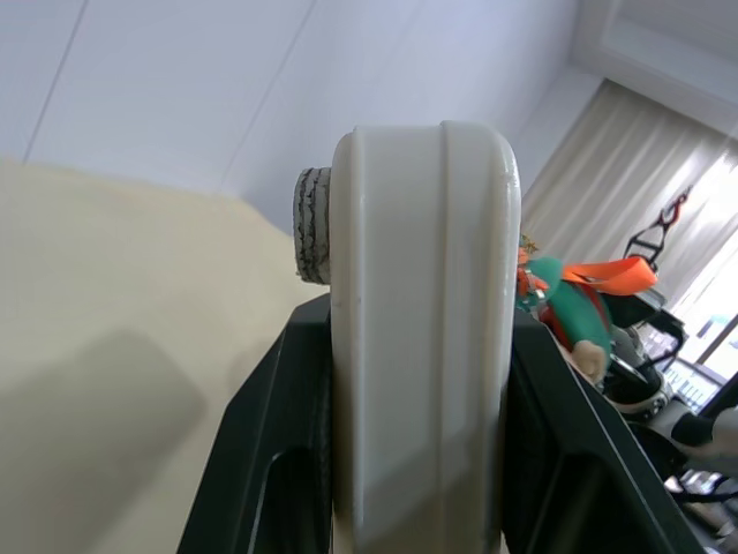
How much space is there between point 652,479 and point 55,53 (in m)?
0.504

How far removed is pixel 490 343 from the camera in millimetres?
64

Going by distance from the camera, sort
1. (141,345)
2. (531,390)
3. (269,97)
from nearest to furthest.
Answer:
(531,390) → (141,345) → (269,97)

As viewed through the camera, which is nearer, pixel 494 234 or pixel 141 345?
pixel 494 234

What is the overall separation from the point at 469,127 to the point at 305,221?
3.1 cm

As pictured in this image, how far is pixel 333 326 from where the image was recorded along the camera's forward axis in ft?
0.223

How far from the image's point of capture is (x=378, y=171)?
0.067 meters

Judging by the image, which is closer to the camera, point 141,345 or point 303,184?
point 303,184

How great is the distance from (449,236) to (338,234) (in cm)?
1.6

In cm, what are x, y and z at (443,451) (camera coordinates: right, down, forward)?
(1.1, 2.5, 6.5)

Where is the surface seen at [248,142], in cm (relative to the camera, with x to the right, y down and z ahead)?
(-18.3, -20.7, 69.1)

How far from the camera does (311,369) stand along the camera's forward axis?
0.064 m

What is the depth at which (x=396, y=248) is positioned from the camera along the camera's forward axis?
6.6 cm

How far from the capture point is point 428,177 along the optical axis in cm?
6.7

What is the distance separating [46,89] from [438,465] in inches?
19.26

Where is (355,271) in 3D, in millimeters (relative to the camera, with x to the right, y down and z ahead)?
(-2, -1, 66)

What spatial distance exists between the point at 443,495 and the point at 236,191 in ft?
2.384

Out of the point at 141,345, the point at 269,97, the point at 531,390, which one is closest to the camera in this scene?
the point at 531,390

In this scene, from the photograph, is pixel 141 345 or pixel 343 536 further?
pixel 141 345

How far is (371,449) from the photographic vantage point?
65 millimetres

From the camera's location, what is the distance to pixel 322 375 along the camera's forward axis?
64mm

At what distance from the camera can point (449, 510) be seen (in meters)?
0.064

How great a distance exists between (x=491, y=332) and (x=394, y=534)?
0.032 meters
